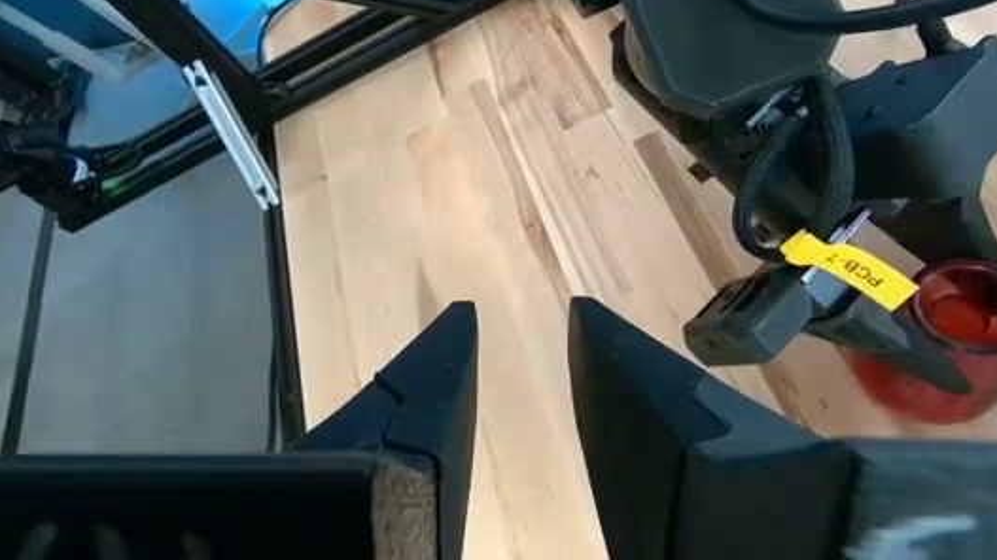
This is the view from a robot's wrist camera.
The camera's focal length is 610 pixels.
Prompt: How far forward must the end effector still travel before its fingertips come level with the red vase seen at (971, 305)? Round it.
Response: The red vase seen at (971, 305): 14 cm.

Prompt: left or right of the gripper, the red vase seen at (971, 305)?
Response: right

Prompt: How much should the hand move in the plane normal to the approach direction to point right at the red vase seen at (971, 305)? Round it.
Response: Move 21 cm right and 7 cm down.

